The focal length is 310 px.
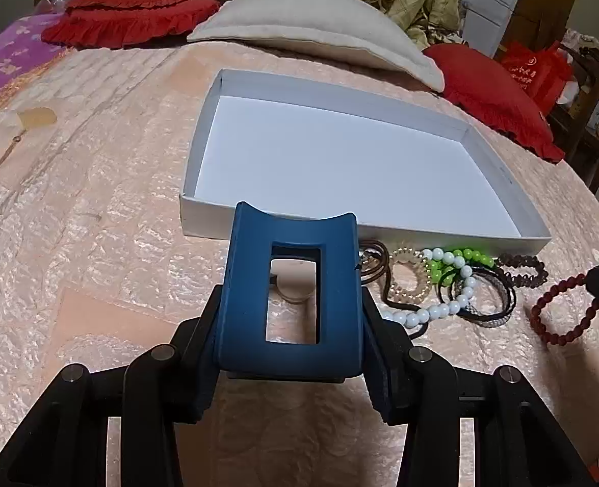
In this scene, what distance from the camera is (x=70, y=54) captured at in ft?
1.09

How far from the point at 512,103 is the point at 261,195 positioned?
22.32 inches

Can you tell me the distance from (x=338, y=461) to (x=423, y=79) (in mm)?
515

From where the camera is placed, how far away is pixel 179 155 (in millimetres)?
235

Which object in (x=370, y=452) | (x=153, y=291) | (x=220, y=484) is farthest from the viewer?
(x=153, y=291)

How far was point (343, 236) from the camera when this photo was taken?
11.8 centimetres

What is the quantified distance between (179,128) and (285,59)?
0.848ft

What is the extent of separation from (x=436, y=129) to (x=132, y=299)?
0.39 meters

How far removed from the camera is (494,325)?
197mm

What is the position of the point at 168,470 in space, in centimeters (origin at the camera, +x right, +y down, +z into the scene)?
(-2.5, 4.5, 4.6)

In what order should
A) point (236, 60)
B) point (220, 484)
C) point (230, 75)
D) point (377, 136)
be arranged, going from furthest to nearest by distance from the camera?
point (236, 60) → point (377, 136) → point (230, 75) → point (220, 484)

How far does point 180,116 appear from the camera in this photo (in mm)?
270

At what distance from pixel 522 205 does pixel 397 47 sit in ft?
1.04

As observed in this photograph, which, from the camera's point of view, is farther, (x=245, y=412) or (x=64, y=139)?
(x=64, y=139)

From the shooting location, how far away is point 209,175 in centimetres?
22.7

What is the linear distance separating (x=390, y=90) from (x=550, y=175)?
35.1 centimetres

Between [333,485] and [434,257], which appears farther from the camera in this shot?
[434,257]

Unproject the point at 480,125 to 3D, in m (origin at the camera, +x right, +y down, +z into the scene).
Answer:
(0.330, -0.205, 0.469)

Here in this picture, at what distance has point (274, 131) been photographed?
283 millimetres

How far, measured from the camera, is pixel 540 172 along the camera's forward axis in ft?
1.41

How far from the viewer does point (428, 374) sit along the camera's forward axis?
0.236ft

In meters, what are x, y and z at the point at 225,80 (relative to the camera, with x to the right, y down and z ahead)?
(-0.080, -0.175, 0.299)

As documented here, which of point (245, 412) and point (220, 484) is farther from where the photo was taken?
point (245, 412)
